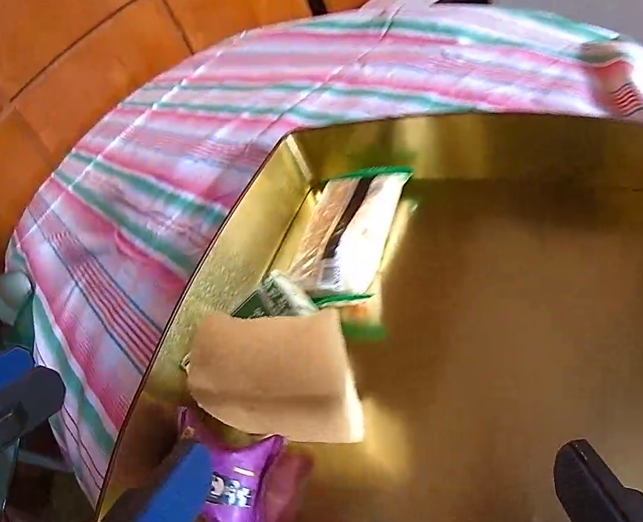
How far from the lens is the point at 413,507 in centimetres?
15.7

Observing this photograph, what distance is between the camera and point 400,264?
0.240 meters

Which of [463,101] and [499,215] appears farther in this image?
[463,101]

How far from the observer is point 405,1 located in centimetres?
61.2

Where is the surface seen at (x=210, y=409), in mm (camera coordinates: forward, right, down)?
(160, -45, 57)

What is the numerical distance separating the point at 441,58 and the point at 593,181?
0.224 meters

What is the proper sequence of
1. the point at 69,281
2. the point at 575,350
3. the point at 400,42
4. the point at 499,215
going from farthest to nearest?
1. the point at 400,42
2. the point at 69,281
3. the point at 499,215
4. the point at 575,350

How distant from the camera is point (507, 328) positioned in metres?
0.192

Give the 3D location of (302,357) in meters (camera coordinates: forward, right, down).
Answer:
(0.146, -0.007, 0.033)

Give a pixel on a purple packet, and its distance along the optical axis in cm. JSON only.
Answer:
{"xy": [246, 493], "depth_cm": 16.7}

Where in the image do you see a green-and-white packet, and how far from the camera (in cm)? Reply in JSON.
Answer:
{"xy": [281, 305], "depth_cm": 19.5}

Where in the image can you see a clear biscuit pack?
(357, 235)

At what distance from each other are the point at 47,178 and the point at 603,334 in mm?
839

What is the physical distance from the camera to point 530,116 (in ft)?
0.688

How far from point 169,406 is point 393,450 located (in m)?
0.113

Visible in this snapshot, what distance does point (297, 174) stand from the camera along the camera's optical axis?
294mm

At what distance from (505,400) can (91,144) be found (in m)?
0.736

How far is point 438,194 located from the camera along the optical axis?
0.865ft

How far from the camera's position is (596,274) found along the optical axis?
0.189 metres

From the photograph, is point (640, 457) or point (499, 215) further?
point (499, 215)
